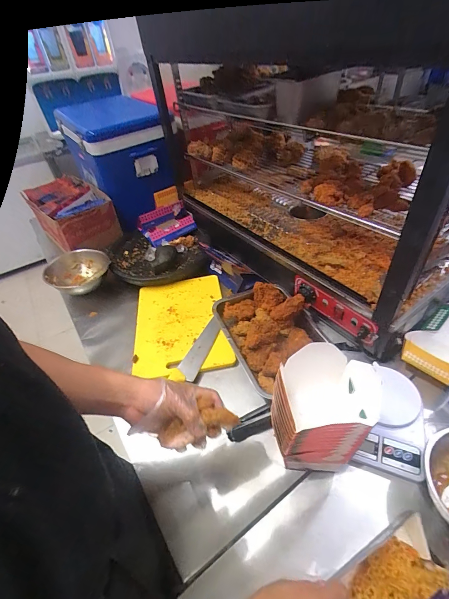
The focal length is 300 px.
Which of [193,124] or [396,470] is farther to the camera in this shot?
[193,124]

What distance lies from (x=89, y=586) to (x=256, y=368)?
0.442 metres

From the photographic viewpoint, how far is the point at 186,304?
864 millimetres

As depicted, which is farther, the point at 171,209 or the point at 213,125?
the point at 171,209

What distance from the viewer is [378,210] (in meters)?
0.656

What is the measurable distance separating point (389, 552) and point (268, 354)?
0.372m

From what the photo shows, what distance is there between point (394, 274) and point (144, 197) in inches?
34.50

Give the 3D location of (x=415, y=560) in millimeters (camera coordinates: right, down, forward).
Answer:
(267, 365, 416)

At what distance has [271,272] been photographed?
0.856 metres

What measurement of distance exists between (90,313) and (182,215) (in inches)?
18.61

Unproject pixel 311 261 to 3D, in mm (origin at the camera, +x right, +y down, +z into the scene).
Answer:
(219, -95, 745)

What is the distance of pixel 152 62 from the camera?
0.804 metres

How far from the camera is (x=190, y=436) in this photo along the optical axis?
0.420 meters

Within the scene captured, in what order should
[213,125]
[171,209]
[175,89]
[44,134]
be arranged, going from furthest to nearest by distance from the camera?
1. [44,134]
2. [171,209]
3. [213,125]
4. [175,89]

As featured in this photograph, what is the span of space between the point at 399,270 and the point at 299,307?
23.2cm

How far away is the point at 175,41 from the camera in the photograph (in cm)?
69.2

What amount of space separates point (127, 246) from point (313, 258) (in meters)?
0.652

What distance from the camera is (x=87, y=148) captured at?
0.921m

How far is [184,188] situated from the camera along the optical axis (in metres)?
1.070

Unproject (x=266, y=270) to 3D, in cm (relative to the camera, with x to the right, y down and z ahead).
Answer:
(12.2, -8.5, 86.9)

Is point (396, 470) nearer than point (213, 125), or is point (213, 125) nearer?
point (396, 470)

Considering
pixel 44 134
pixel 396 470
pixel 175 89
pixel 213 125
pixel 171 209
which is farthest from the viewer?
pixel 44 134

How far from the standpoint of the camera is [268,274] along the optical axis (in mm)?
869
